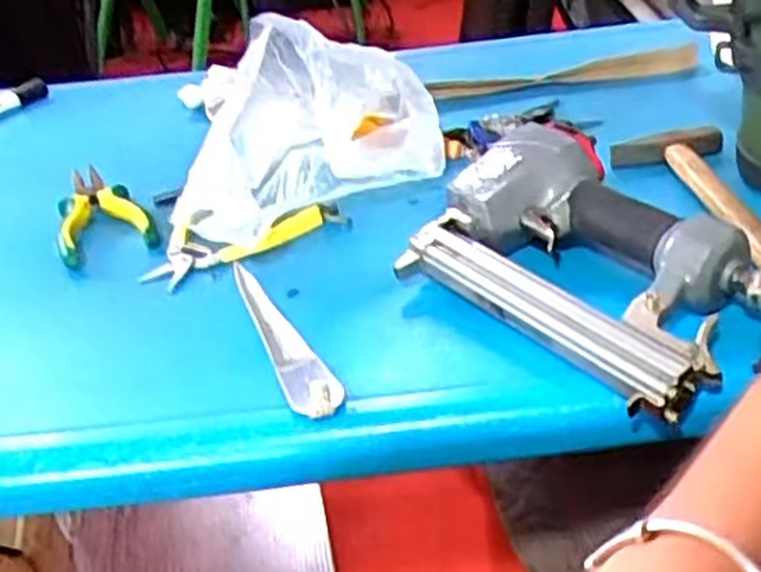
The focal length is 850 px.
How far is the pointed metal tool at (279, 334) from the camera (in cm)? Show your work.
Edges: (232, 268), (343, 404)
Real size parallel to the image plane ≈ 11.0 cm
Apparent size = √((343 - 232)² + (404 - 268)²) = 176 px
Depth = focal length × real size / apparent size = 850 × 11.0 / 176 = 53.1 cm
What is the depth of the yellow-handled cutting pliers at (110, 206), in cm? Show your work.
Edges: (57, 238), (160, 238)
Real size parallel to the image plane ≈ 8.2 cm
Apparent size = 160 - 57 = 103 px
Depth = focal length × real size / apparent size = 850 × 8.2 / 103 = 67.7 cm
